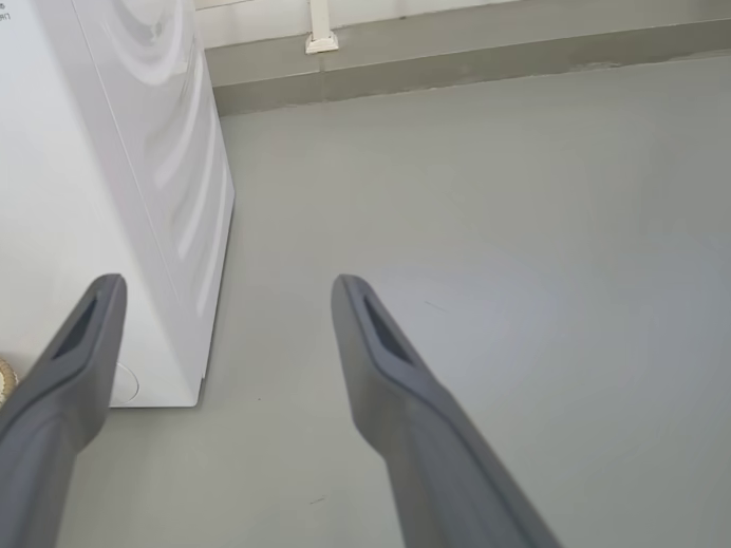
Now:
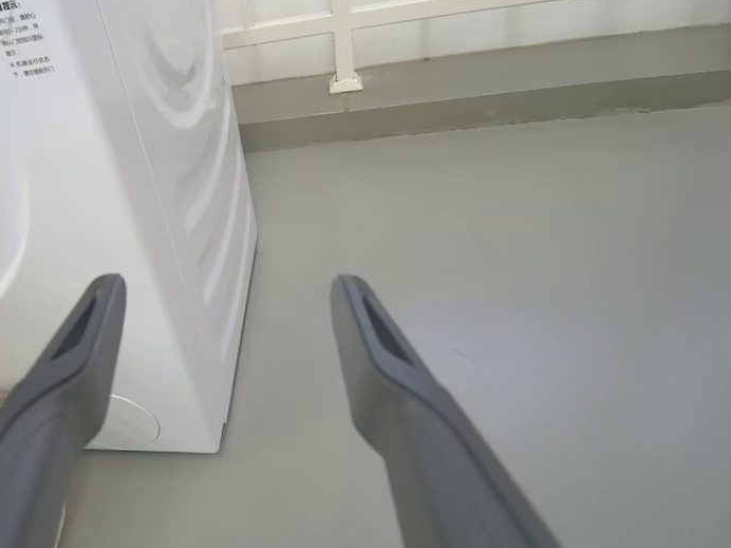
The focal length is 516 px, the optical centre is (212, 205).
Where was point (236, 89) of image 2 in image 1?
[210, 51]
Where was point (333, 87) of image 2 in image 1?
[309, 46]
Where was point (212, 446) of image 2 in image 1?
[191, 400]
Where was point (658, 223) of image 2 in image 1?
[625, 174]
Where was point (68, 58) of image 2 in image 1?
[26, 9]
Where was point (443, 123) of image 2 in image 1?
[419, 81]
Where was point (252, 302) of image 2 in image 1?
[230, 262]
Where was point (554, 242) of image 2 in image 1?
[524, 195]
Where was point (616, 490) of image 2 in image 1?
[578, 426]
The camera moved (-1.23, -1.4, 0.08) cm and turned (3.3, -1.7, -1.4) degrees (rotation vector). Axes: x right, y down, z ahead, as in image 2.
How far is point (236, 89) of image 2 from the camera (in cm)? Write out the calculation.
Match in image 1: (210, 51)
Lens distortion: small
With the camera's turn undone = (210, 51) rotated by (-3.3, 1.7, 1.4) degrees = (229, 83)
Parallax in x = 229 - 236 = -7 px, too small to triangulate
Depth by eye: about 125.0 cm
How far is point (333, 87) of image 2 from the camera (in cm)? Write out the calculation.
Match in image 1: (309, 46)
Lens distortion: small
With the camera's turn undone = (309, 46) rotated by (-3.3, 1.7, 1.4) degrees = (327, 80)
Parallax in y = 80 - 87 = -7 px, too small to triangulate
Depth by eye: about 113.8 cm
